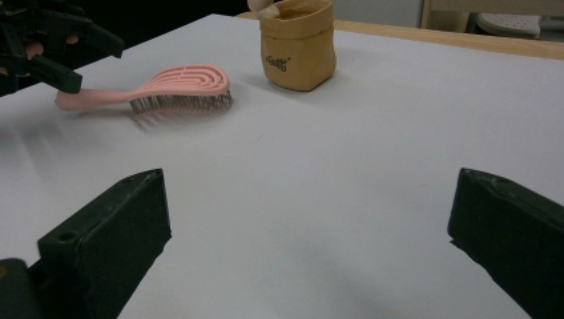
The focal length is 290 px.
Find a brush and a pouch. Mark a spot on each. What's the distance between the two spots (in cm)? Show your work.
Brush: at (156, 89), depth ≈ 30.8 cm
Pouch: at (298, 43), depth ≈ 27.9 cm
Gap in the image plane ≈ 15.5 cm
Depth gap = 30.8 - 27.9 = 2.9 cm
Distance = √(gap in the image plane² + depth gap²) = √(15.5² + 2.9²) = 15.8 cm
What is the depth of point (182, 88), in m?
0.299
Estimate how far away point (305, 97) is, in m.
0.306
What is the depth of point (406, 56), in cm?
33.9
